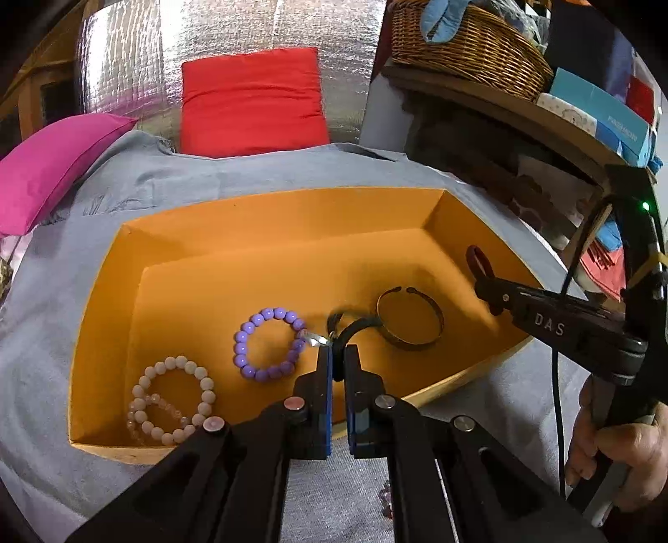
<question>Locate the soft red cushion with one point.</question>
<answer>253,102</answer>
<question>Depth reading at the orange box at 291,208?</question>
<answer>9.3 inches</answer>
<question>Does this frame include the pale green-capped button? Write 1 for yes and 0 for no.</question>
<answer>0</answer>
